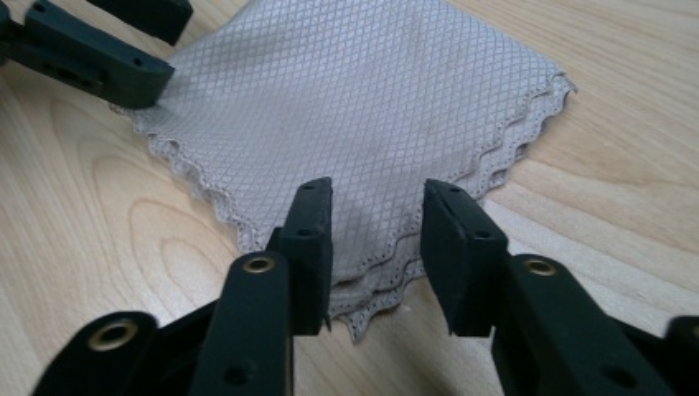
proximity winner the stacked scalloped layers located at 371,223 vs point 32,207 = stacked scalloped layers located at 371,223
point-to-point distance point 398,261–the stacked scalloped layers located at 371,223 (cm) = 1.3
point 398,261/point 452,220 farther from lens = point 398,261
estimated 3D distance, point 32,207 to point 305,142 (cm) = 10.5
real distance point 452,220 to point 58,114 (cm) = 17.0
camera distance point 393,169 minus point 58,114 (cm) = -4.6
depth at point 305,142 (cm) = 12.0
